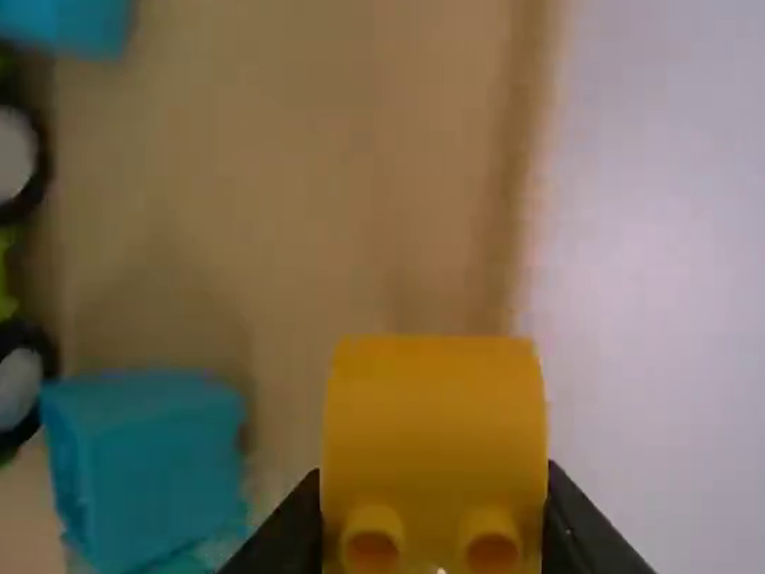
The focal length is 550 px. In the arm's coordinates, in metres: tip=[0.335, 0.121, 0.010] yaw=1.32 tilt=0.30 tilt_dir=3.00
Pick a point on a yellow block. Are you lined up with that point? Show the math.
Yellow block: pixel (433, 444)
Where the gripper would land: (433, 494)
Error right in the picture ≈ 0.001 m
Error up in the picture ≈ 0.017 m
Picture right, in the arm's axes = (cos(yaw), sin(yaw)) = (cos(1.32), sin(1.32)) = (0.248, 0.969)
Picture up, in the arm's axes = (-sin(yaw), cos(yaw)) = (-0.969, 0.248)
Move = error right × picture right + error up × picture up = 0.001 × (0.248, 0.969) + 0.017 × (-0.969, 0.248) = (-0.016, 0.005) m
Goal = tip + move = (0.335, 0.121) + (-0.016, 0.005) = (0.319, 0.126) m
Length of the move = √((-0.016)² + 0.005²) = 0.017 m
Lined up (within 0.02 m)? 0.017 < 0.02, so yes
